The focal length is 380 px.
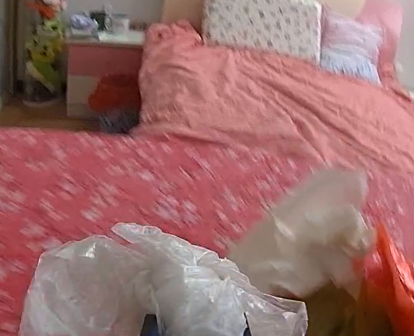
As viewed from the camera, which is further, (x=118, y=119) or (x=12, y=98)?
(x=12, y=98)

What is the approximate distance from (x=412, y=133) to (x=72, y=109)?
1.69m

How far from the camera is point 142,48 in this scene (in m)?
1.83

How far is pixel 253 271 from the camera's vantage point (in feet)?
0.73

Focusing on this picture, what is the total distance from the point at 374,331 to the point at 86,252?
172 mm

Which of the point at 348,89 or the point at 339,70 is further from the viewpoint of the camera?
the point at 339,70

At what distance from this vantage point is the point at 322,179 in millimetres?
251

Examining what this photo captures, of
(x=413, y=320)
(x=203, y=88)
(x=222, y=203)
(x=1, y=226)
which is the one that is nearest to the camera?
(x=413, y=320)

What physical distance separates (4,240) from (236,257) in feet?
0.52

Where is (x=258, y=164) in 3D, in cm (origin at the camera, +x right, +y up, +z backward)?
(5.2, 0.4, -38.5)

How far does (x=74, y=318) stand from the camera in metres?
0.11

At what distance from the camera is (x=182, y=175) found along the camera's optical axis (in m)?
0.34

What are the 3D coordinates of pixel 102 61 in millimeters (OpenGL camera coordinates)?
(-521, 558, -1850)

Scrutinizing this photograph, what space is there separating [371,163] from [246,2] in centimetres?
122.6

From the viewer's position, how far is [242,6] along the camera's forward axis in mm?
1921

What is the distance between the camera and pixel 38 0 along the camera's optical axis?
5.932 feet

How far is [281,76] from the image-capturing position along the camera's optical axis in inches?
66.87
